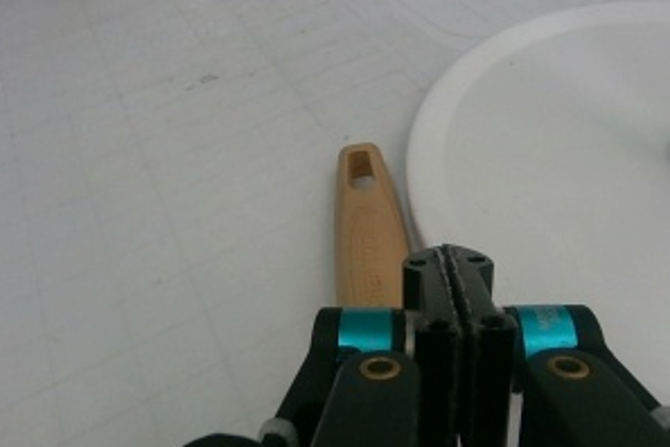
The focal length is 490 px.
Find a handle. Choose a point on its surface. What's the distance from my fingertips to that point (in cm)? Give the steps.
Where the fingertips would meet: pixel (430, 308), depth ≈ 11.2 cm
Handle: pixel (371, 249), depth ≈ 14.8 cm
Ahead = object depth − fingertip depth = 14.8 − 11.2 = 3.6 cm
Right of the fingertips ≈ -1.5 cm
Down from the fingertips ≈ -1.5 cm
Total distance = √(ahead² + right² + down²) = √(3.6² + (-1.5)² + (-1.5)²) = 4.2 cm
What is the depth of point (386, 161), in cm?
19.2
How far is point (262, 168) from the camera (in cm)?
19.5
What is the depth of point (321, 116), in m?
0.209
